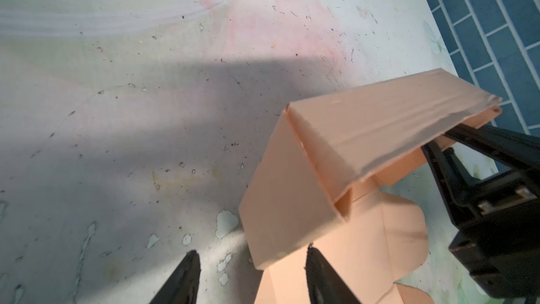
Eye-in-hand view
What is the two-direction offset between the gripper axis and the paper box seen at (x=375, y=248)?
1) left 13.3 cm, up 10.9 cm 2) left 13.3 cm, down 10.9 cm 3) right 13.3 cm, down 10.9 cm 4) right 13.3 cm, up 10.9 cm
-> 3
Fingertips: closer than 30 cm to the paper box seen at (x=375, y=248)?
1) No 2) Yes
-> 2
